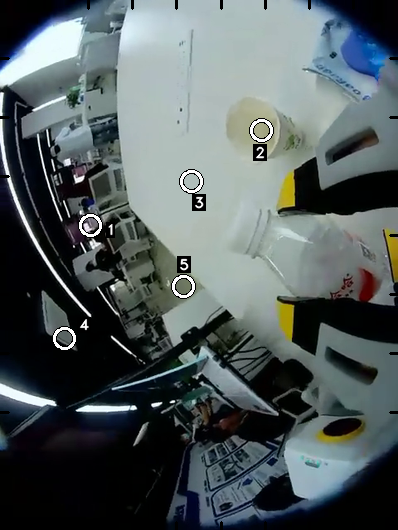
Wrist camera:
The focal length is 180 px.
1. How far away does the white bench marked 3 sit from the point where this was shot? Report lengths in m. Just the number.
0.39
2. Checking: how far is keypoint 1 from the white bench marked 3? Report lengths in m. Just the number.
3.41
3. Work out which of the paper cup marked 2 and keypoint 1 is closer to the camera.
paper cup marked 2
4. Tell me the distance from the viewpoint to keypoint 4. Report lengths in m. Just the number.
2.12
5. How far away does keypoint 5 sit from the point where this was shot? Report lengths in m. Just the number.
3.28
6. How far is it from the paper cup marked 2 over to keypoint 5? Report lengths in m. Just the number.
3.22
